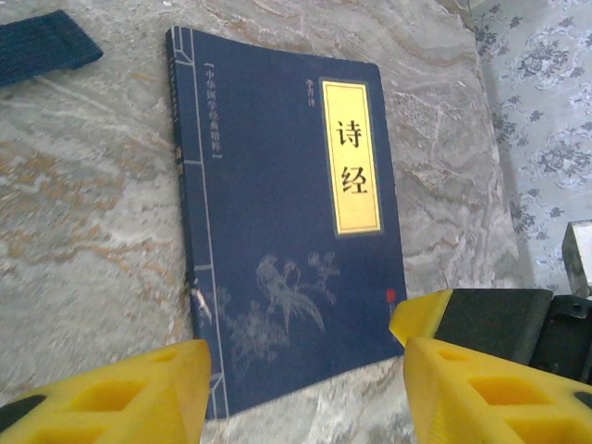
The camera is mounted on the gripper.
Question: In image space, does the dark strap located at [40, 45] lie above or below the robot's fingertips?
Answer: Above.

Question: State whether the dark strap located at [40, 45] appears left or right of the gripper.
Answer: Left.

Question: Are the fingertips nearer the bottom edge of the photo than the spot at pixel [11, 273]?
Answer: Yes.

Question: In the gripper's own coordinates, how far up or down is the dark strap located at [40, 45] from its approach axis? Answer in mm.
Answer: 72 mm up.

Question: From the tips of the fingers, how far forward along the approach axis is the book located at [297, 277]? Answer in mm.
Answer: 95 mm.

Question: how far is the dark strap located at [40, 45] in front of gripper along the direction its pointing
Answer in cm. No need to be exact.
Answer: 9 cm.

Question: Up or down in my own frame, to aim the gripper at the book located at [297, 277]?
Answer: Down.

